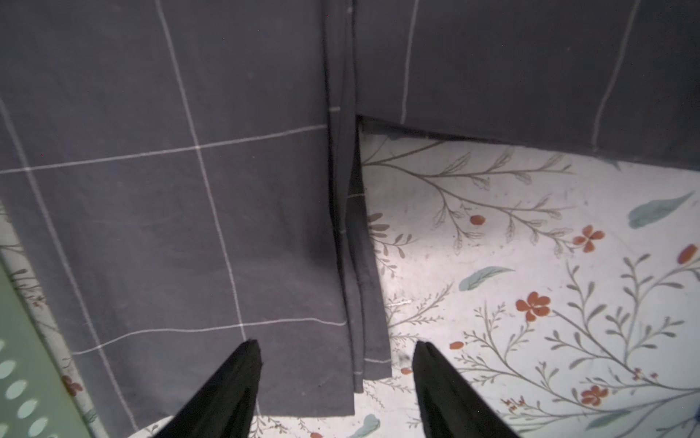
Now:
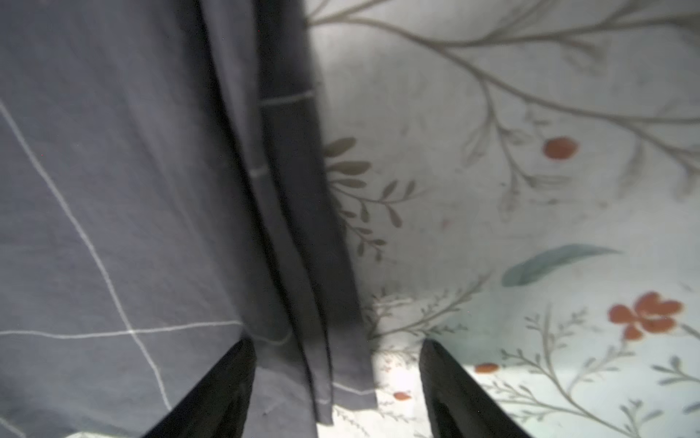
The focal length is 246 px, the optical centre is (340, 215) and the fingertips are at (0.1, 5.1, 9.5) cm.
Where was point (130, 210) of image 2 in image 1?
[261, 249]
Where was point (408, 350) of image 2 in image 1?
[409, 335]
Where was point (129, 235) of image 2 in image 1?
[255, 264]
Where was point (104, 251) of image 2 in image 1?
[237, 272]
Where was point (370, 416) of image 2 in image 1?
[385, 389]
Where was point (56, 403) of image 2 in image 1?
[159, 390]
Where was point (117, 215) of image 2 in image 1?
[253, 252]
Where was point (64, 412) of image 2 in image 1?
[162, 398]
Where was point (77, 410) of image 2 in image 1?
[174, 395]
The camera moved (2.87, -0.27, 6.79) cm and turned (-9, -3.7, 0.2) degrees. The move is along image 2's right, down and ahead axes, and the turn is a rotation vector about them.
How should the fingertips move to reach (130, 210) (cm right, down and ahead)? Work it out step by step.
Same point in image 1: (261, 249)
Lens distortion: small
Corrected for the turn = (261, 249) rotated by (9, 3.7, -0.2) degrees = (279, 210)
Shift in x = 279 - 130 = 149 px
Pixels from centre = 279 - 340 = -61 px
Depth = (focal length · move right - pixels from centre · move ahead) / shift = (246 · 2.87 - (-61) · 6.79) / 149 = (706.02 - (-414.19)) / 149 = 1120.21 / 149 = 7.5 cm
Right of the camera = (x - centre x) · depth / focal length = (130 - 340) · 7.5 / 246 = -6.4 cm
Down from the camera = (y - centre y) · depth / focal length = (210 - 215) · 7.5 / 246 = -0.2 cm
From the fingertips = (right, down, depth) - fingertips = (-6.4, -0.2, 7.5) - (0.1, 5.1, 9.5) = (-6.5, -5.3, -2.0) cm
Between the fingers? no
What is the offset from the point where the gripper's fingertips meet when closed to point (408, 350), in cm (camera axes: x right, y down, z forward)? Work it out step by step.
Same point in image 1: (409, 335)
Lens distortion: small
Corrected for the turn = (409, 335) rotated by (9, 3.7, -0.2) degrees = (422, 292)
Shift in y = 292 - 350 = -58 px
Pixels from centre = 292 - 215 = 77 px
Depth = (focal length · move down - pixels from centre · move ahead) / shift = (246 · (-0.27) - 77 · 6.79) / (-58) = (-66.42 - 522.83) / (-58) = -589.25 / (-58) = 10.2 cm
Right of the camera ≈ 2.8 cm
Down from the camera ≈ 5.3 cm
From the fingertips = (right, down, depth) - fingertips = (2.8, 5.3, 10.2) - (0.1, 5.1, 9.5) = (2.7, 0.2, 0.7) cm
Between the fingers? maybe
